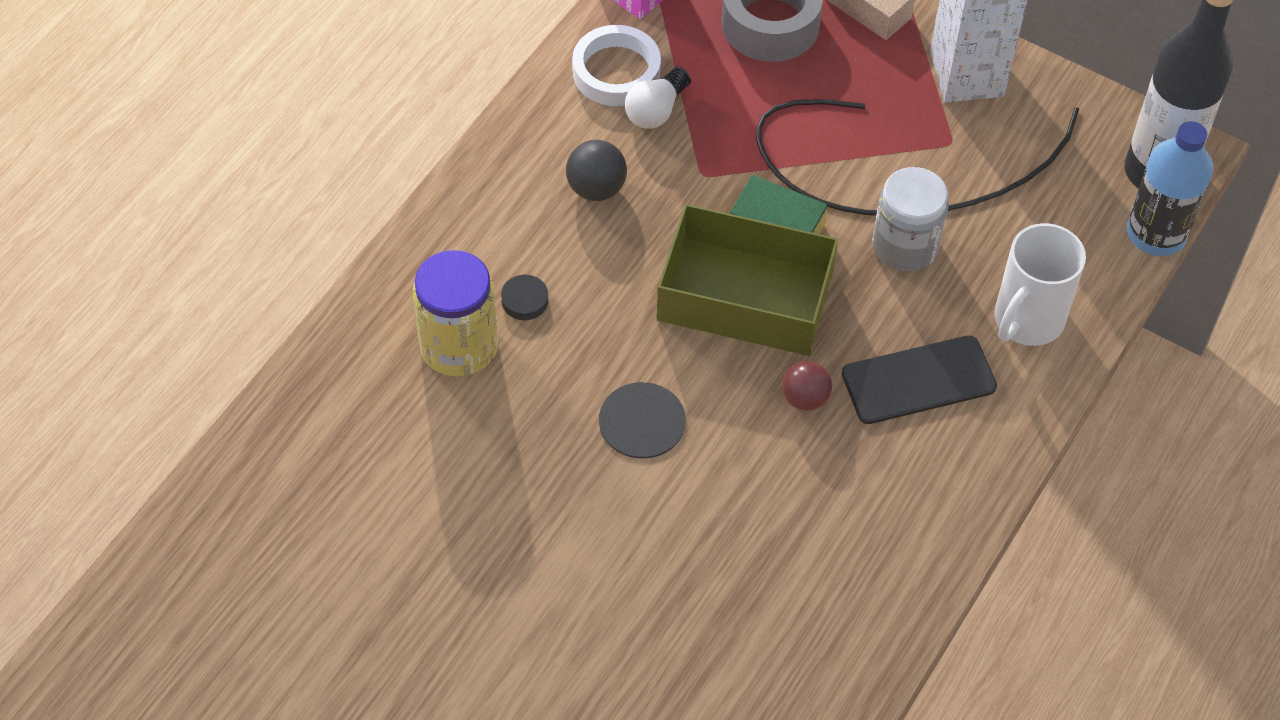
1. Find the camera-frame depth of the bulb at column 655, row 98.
Around 2.43 meters
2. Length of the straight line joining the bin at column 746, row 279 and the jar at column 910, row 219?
Around 0.19 meters
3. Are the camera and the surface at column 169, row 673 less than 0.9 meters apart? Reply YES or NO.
NO
